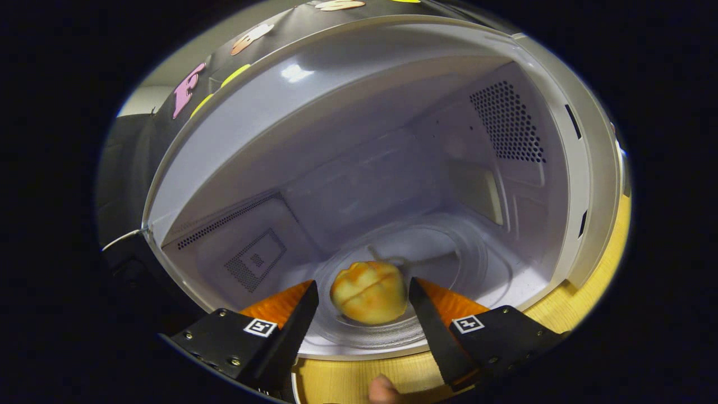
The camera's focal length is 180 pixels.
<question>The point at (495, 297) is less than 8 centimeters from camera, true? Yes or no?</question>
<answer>no</answer>
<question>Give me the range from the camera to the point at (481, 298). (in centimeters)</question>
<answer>10.8 centimeters</answer>
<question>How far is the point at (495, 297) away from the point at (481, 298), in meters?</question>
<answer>0.012 meters</answer>
